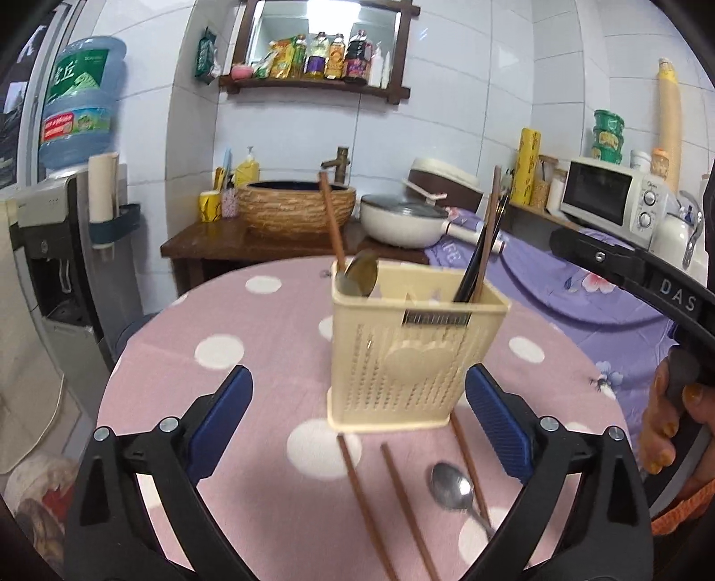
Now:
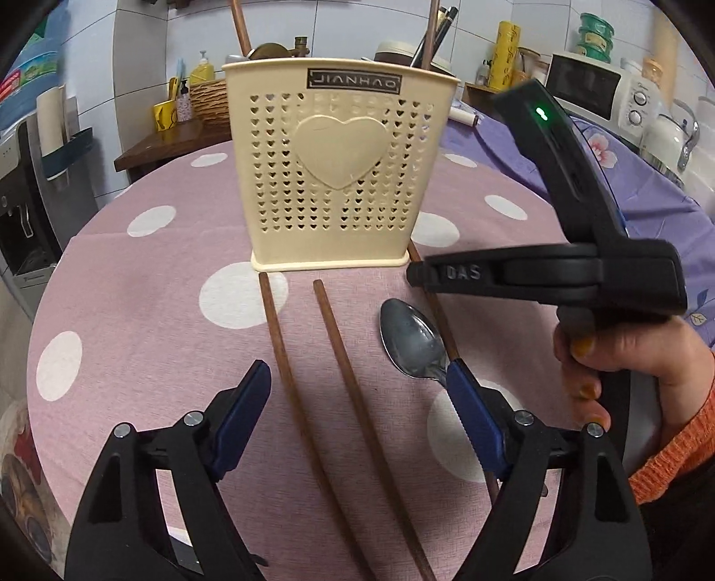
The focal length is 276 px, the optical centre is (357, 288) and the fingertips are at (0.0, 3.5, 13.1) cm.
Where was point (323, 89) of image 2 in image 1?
[414, 325]
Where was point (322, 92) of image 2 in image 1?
[412, 327]
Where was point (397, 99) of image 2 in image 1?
[464, 330]
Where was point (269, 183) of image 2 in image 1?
[359, 379]
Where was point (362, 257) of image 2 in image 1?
[415, 421]
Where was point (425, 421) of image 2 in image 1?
[457, 538]
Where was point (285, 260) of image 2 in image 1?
[357, 423]
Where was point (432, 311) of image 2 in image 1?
[465, 462]
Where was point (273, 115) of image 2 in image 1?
[373, 339]
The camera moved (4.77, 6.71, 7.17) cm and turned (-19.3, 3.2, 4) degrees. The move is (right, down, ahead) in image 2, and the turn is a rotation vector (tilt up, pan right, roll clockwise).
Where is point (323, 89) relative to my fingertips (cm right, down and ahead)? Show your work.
In image 1: (414, 325)
Lens distortion: too large to triangulate
Depth by eye ≈ 12.1 cm
Right of the camera ≈ -1.8 cm
Down from the camera ≈ -10.9 cm
From the fingertips = (right, down, depth) − fingertips = (-1.8, -10.9, 12.1) − (0.0, 3.5, 13.1) = (-1.8, -14.4, -1.0) cm
If I closed now, would that point be between the fingertips? no
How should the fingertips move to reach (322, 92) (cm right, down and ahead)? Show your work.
In image 1: (412, 327)
Lens distortion: too large to triangulate
Depth by eye ≈ 12.3 cm
Right of the camera ≈ -1.9 cm
Down from the camera ≈ -10.8 cm
From the fingertips = (right, down, depth) − fingertips = (-1.9, -10.8, 12.3) − (0.0, 3.5, 13.1) = (-1.9, -14.3, -0.8) cm
If I closed now, would that point be between the fingertips? no
